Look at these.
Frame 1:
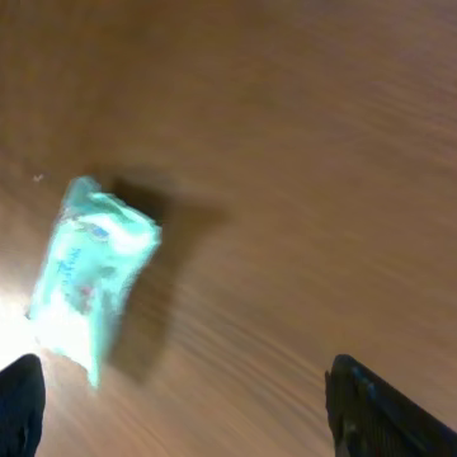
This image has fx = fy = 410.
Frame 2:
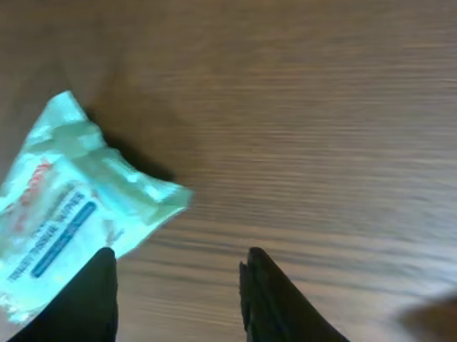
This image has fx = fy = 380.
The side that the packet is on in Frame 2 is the left.
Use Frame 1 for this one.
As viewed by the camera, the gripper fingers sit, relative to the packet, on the right.
